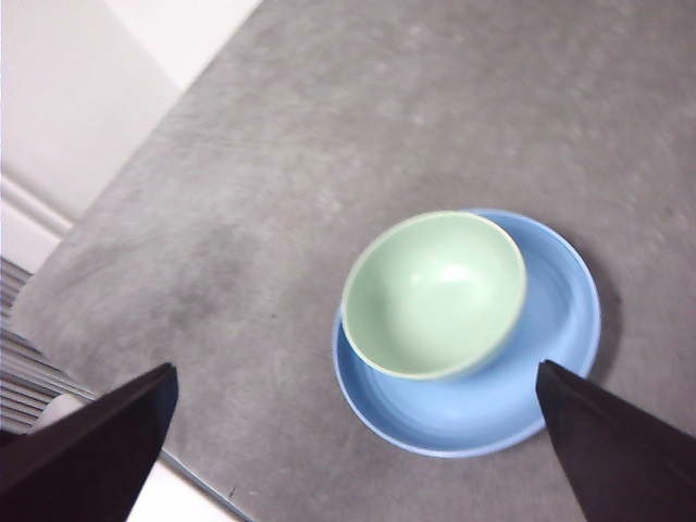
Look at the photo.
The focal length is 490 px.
Depth of the spot at column 23, row 27 from the viewer?
Answer: The camera is separated from the spot at column 23, row 27 by 1105 mm.
Tell me how far into the scene the spot at column 665, row 343 sits, measured from the camera.
Answer: From the lens, the spot at column 665, row 343 is about 318 mm away.
What's the camera depth reading for the spot at column 149, row 385?
Answer: The z-distance from the camera to the spot at column 149, row 385 is 109 mm.
What's the depth to the spot at column 419, row 44?
Answer: Seen from the camera, the spot at column 419, row 44 lies at a depth of 620 mm.
